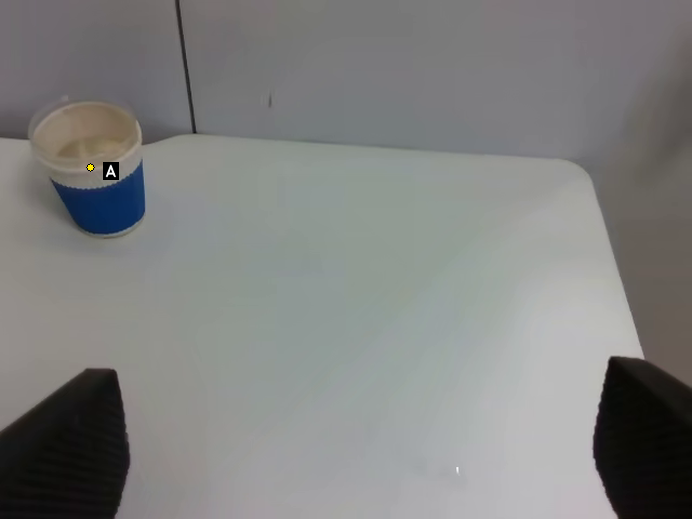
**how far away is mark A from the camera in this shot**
It's 46.7 centimetres away.

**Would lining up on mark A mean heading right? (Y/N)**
N

